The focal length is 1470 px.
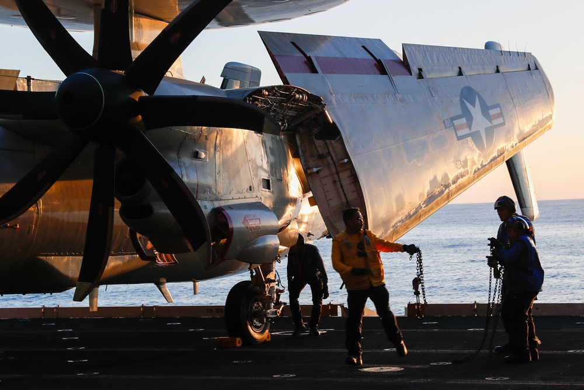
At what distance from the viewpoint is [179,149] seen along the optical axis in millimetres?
21359

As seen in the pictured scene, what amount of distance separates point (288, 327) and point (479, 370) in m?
13.1

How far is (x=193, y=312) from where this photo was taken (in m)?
34.7

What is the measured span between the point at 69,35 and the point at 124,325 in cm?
1294

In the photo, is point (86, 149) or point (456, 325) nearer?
point (86, 149)

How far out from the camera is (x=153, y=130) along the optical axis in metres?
20.1

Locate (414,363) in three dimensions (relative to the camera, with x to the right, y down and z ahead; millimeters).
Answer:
(1497, 2049, 17953)

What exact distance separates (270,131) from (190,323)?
13300mm

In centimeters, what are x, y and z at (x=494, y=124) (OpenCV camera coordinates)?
(482, -167, 3503)

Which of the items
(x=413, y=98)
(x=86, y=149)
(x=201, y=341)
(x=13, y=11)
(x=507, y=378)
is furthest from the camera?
(x=13, y=11)

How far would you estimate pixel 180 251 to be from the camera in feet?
69.3

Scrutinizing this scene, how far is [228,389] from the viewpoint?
15516 millimetres

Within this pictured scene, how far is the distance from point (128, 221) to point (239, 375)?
12.1 feet

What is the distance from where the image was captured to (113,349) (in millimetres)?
23625

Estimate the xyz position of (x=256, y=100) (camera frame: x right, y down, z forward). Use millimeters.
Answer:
(-576, -1542, 24016)

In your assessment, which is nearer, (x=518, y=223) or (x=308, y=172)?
(x=518, y=223)

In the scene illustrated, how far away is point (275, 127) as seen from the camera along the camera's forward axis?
18922mm

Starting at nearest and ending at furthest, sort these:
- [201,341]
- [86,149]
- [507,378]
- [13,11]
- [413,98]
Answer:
1. [507,378]
2. [86,149]
3. [201,341]
4. [413,98]
5. [13,11]

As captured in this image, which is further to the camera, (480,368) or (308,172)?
(308,172)

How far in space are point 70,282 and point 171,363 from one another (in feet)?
11.1

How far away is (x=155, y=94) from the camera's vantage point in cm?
1995

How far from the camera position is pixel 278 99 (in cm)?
2425

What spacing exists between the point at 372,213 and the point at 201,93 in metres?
5.99
